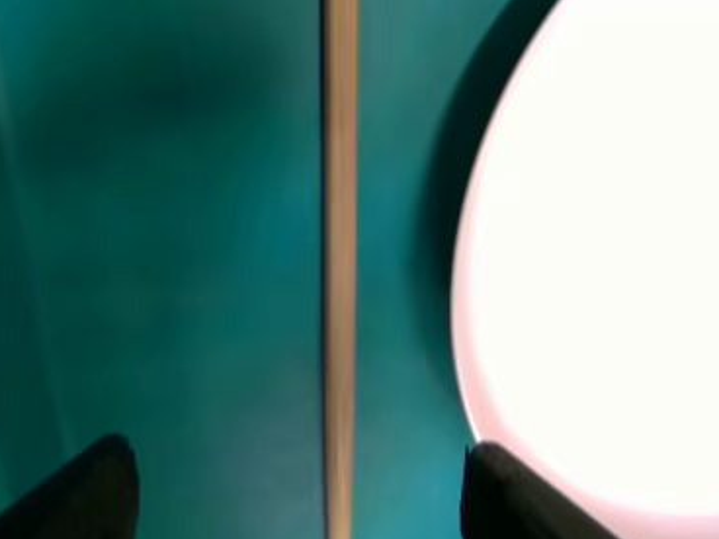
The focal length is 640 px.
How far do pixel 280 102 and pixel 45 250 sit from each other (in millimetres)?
62

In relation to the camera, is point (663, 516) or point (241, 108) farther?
point (663, 516)

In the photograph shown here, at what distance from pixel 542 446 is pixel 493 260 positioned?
0.055 meters

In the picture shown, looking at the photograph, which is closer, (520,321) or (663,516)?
(520,321)

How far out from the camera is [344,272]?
0.149 metres

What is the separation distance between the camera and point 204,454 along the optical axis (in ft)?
0.523

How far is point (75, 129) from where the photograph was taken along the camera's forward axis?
13.1cm

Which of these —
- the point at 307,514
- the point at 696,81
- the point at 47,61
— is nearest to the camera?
the point at 47,61

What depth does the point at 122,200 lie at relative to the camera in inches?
5.39

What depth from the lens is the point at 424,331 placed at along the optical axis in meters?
0.160

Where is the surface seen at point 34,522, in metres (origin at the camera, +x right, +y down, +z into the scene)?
(-0.034, 0.027, 0.065)

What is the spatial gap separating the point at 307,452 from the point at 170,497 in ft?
0.121

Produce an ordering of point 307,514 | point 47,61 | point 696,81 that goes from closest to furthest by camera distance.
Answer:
point 47,61 → point 696,81 → point 307,514

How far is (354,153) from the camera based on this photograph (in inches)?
5.59

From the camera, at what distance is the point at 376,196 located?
0.147 m

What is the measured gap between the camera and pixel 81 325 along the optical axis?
0.470ft

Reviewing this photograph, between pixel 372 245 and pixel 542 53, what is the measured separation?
0.055m

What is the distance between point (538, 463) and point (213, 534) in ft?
0.281

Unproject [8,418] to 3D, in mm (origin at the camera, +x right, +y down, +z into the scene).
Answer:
(-84, 36, 146)

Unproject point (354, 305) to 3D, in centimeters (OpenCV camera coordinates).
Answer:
(-0.2, 0.8, 15.2)

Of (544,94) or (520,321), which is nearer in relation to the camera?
(544,94)

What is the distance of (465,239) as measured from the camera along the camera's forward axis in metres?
0.131

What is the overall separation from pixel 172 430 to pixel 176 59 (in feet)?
0.291
